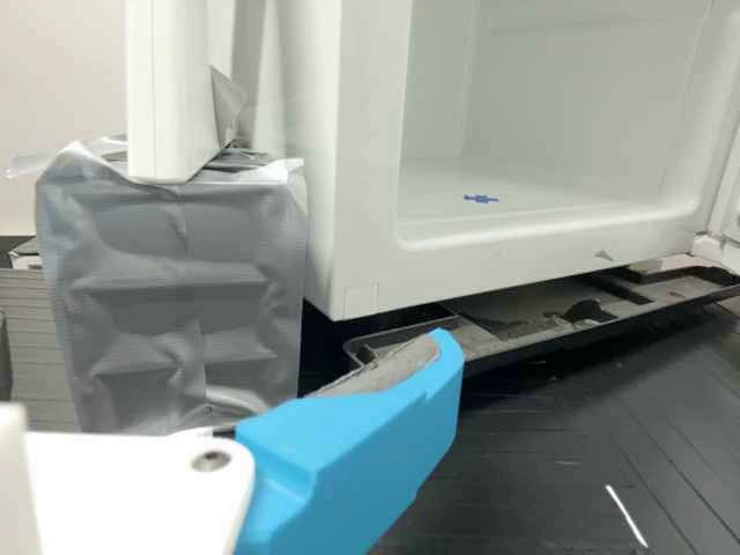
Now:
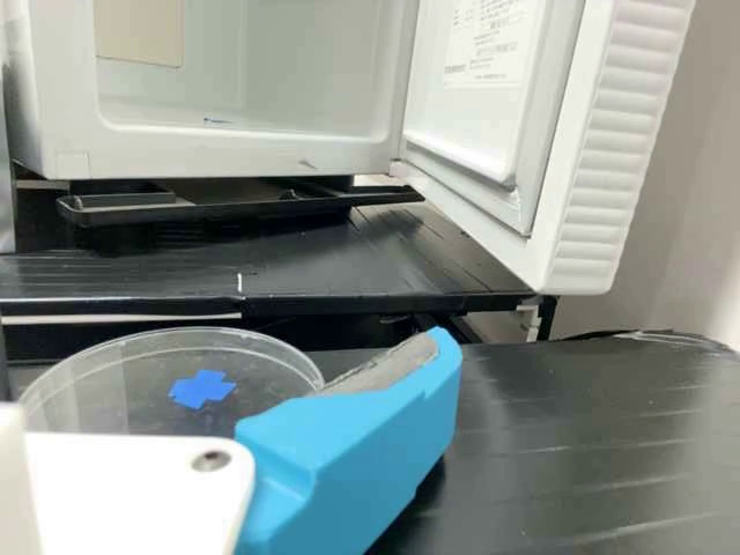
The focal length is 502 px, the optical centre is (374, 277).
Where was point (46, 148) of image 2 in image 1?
[336, 286]
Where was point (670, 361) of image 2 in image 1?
out of view
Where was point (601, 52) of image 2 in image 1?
out of view
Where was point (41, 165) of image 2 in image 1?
[328, 306]
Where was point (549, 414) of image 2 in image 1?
out of view
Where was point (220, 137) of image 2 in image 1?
[516, 238]
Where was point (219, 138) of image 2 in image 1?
[515, 240]
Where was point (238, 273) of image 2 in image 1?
[604, 481]
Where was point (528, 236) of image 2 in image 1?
out of view
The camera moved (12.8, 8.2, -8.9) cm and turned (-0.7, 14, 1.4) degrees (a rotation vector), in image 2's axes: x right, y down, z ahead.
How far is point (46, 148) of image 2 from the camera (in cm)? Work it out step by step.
Match in image 1: (336, 286)
Lens distortion: small
Without the rotation = (336, 286) rotated by (0.7, -14, -1.4) degrees = (208, 283)
Disparity in x = 208 − 46 = 162 px
Pixels from centre = 208 − 374 = -166 px
Depth = (focal length × move right − pixels from centre × move ahead) ÷ disparity = (502 × 12.8 − (-166) × (-8.9)) ÷ 162 = (6425.6 − 1477.4) ÷ 162 = 4948.2 ÷ 162 = 30.5 cm
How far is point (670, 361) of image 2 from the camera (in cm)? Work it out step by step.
Match in image 1: out of view, so can't triangulate
Estimated depth ≈ 24.4 cm
